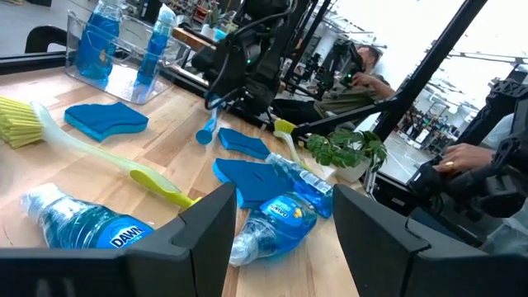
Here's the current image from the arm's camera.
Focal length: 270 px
Prompt: How much further along its pointing direction must the tool tip go to reach the level of the blue sponge located at (100, 120)? Answer in mm. Tell me briefly.
Response: Roughly 286 millimeters ahead of the tips.

Prompt: What is the lateral distance, with direction, from the gripper tips to the yellow-green dish brush located at (28, 124)? Answer in mm. Tell me briefly.
Response: It's 276 millimeters to the left.

Prompt: Side of the blue sponge located at (100, 120) with respect to the end effector: left or right? Tell me briefly.
Response: Left, I think.

Prompt: How far in front of the tool tip does the yellow-green dish brush located at (28, 124) sit along the gripper's axis, ignoring sideways offset? Answer in mm. Tell me briefly.
Response: 190 millimeters in the pointing direction.

